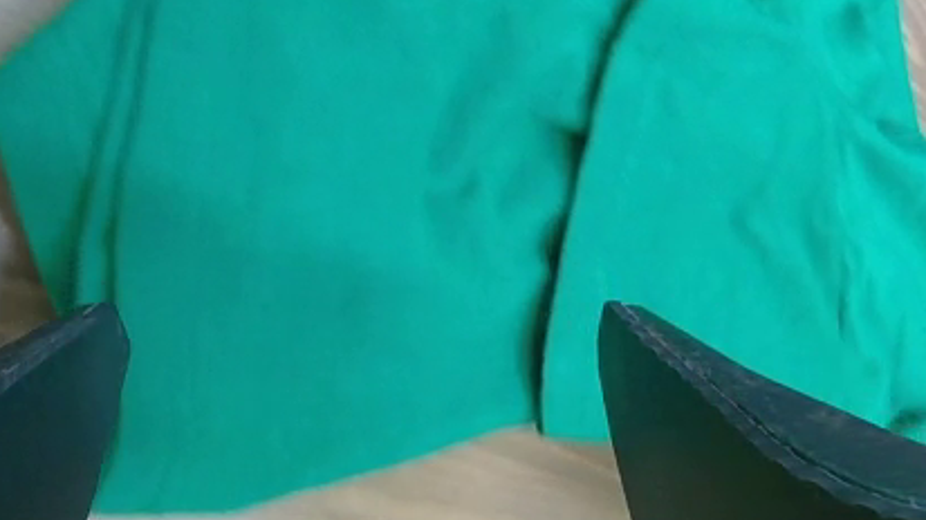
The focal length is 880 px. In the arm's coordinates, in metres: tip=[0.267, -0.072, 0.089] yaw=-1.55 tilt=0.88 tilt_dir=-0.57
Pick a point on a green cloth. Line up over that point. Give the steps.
Green cloth: pixel (460, 57)
Spot straight below the gripper: (210, 252)
Error right in the picture ≈ 0.075 m
Error up in the picture ≈ 0.043 m
Picture right, in the arm's axes = (cos(yaw), sin(yaw)) = (cos(-1.55), sin(-1.55)) = (0.021, -1.000)
Picture up, in the arm's axes = (-sin(yaw), cos(yaw)) = (1.000, 0.021)
Move = error right × picture right + error up × picture up = 0.075 × (0.021, -1.000) + 0.043 × (1.000, 0.021) = (0.045, -0.074) m
New position = tip + move = (0.267, -0.072) + (0.045, -0.074) = (0.312, -0.146) m
Length of the move = √(0.045² + (-0.074)²) = 0.087 m
Already lined up (within 0.02 m)? 0.087 ≥ 0.02, so no
